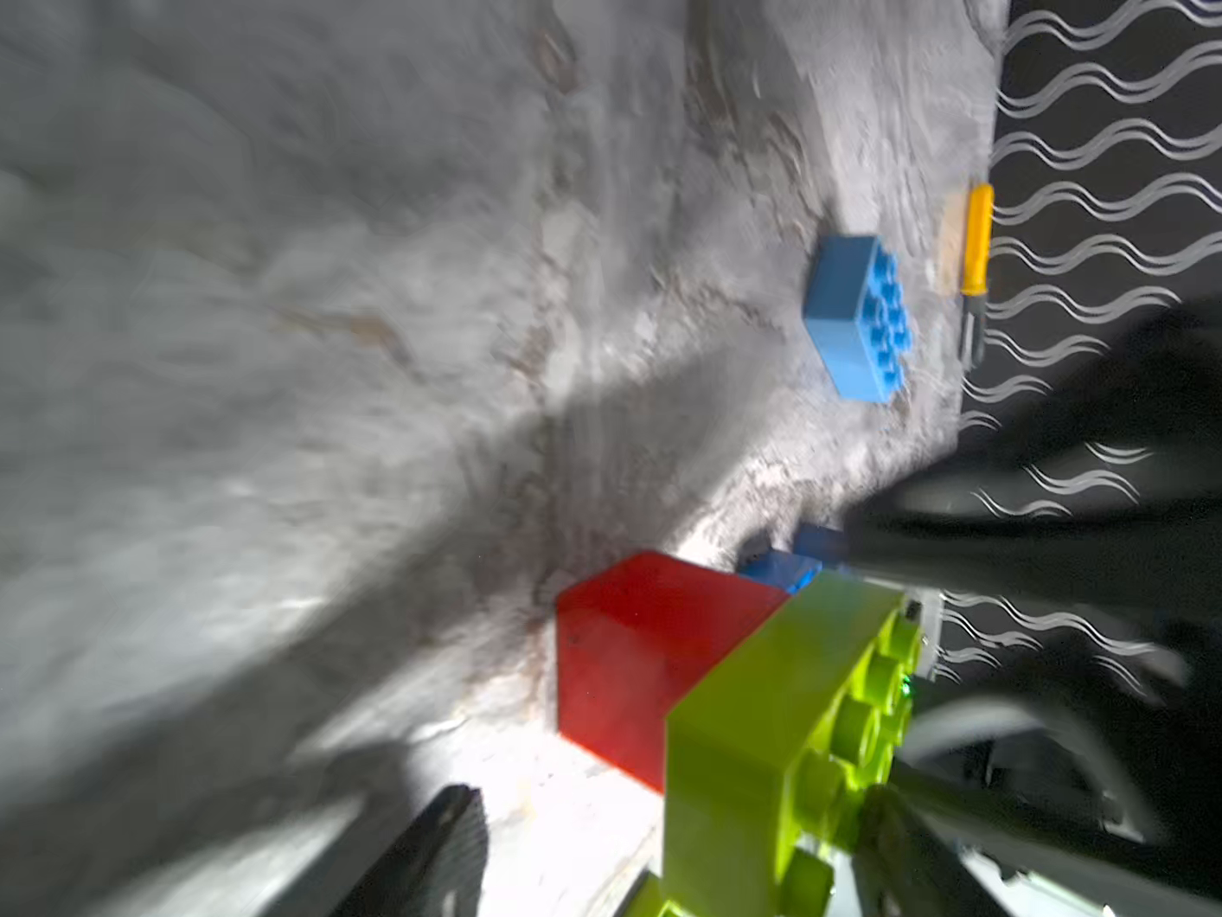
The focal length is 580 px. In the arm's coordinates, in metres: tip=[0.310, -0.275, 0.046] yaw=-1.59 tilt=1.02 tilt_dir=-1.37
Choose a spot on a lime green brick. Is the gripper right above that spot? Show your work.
Lime green brick: pixel (759, 772)
Where the gripper would land: (671, 819)
Gap right in the image ≈ -0.005 m (measured in the arm's xy plane; from this camera angle, the point appears right of the landing spot)
Gap up in the image ≈ 0.020 m
Image right, in the arm's axes = (cos(yaw), sin(yaw)) = (cos(-1.59), sin(-1.59)) = (-0.019, -1.000)
Image up, in the arm's axes = (-sin(yaw), cos(yaw)) = (1.000, -0.019)
Move = gap right × image right + gap up × image up = -0.005 × (-0.019, -1.000) + 0.020 × (1.000, -0.019) = (0.020, 0.005) m
New position = tip + move = (0.310, -0.275) + (0.020, 0.005) = (0.330, -0.270) m
Length of the move = √(0.020² + 0.005²) = 0.021 m
Lined up (within 0.02 m)? 0.021 ≥ 0.02, so no
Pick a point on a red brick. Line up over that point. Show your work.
Red brick: pixel (634, 656)
Where the gripper would land: (671, 819)
Gap right in the image ≈ 0.013 m (measured in the arm's xy plane; from this camera angle, the point appears left of the landing spot)
Gap up in the image ≈ 0.017 m
Image right, in the arm's axes = (cos(yaw), sin(yaw)) = (cos(-1.59), sin(-1.59)) = (-0.019, -1.000)
Image up, in the arm's axes = (-sin(yaw), cos(yaw)) = (1.000, -0.019)
Move = gap right × image right + gap up × image up = 0.013 × (-0.019, -1.000) + 0.017 × (1.000, -0.019) = (0.017, -0.013) m
New position = tip + move = (0.310, -0.275) + (0.017, -0.013) = (0.327, -0.288) m
Length of the move = √(0.017² + (-0.013)²) = 0.021 m
Lined up before the move (within 0.02 m)? 0.021 ≥ 0.02, so no
